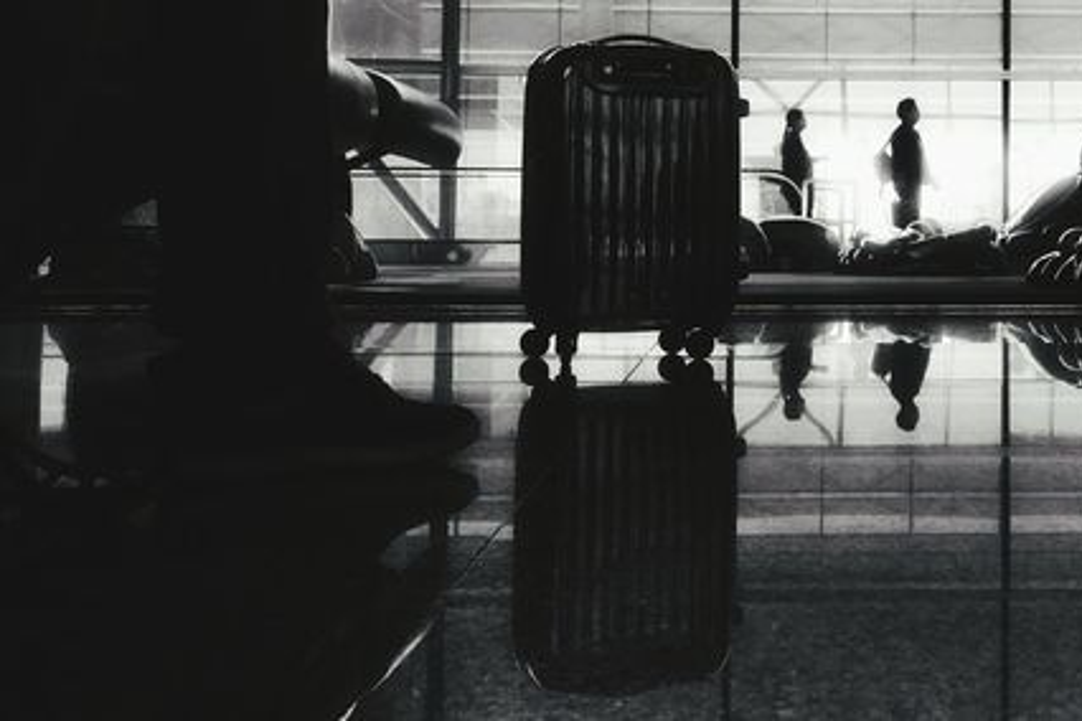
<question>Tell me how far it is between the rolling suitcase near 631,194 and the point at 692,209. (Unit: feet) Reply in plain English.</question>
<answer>I get 0.4 feet.</answer>
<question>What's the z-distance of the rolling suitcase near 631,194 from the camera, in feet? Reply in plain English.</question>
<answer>10.3 feet.</answer>
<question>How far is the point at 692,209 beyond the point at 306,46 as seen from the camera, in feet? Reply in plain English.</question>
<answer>Around 3.3 feet deeper.</answer>
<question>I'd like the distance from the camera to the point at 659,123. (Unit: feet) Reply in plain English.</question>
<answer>10.3 feet.</answer>
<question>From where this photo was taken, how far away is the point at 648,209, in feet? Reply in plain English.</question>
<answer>The point at 648,209 sits about 10.4 feet away.</answer>
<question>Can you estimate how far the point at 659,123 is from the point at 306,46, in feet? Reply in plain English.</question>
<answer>Looks like 3.4 feet.</answer>
